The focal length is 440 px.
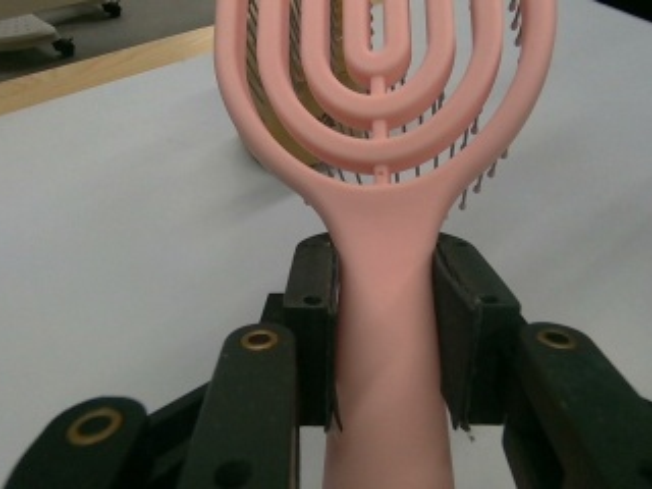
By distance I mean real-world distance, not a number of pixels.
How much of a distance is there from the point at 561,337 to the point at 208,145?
270mm

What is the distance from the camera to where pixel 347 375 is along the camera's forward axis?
78 millimetres

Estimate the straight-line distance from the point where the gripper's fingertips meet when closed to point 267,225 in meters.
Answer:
0.142

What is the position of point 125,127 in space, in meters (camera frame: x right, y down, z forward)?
(-0.140, -0.082, 0.310)

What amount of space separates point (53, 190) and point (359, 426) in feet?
0.867

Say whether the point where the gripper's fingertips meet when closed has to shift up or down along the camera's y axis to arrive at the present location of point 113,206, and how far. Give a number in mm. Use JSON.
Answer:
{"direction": "up", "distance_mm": 29}

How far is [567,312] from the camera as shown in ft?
0.681

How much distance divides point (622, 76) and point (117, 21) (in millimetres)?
1983

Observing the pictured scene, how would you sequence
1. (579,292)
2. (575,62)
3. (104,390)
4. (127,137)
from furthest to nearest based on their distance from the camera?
(575,62) → (127,137) → (579,292) → (104,390)

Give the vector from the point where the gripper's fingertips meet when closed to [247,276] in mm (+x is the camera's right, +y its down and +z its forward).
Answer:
(-51, 8, 111)

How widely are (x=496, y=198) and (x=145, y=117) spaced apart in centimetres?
24.5

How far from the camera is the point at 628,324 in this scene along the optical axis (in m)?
0.203

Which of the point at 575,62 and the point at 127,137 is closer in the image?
the point at 127,137

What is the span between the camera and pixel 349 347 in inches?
3.12

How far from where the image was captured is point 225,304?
214mm

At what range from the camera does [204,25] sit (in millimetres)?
1776

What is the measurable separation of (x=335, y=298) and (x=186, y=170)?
0.228 metres

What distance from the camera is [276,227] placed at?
0.247 meters

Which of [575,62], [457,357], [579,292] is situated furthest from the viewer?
[575,62]

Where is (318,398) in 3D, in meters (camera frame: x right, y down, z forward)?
(-0.001, 0.024, 0.070)

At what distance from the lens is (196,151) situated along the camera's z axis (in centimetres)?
29.1

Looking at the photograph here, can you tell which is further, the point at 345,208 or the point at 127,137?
the point at 127,137

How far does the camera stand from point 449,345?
0.075 m

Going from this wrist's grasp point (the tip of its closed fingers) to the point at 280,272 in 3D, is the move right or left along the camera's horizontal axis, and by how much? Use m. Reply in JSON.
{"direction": "left", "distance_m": 0.035}

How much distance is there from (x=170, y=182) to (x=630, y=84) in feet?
1.154

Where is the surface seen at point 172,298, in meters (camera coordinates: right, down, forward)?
(-0.075, 0.026, 0.217)

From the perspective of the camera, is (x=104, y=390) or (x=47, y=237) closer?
(x=104, y=390)
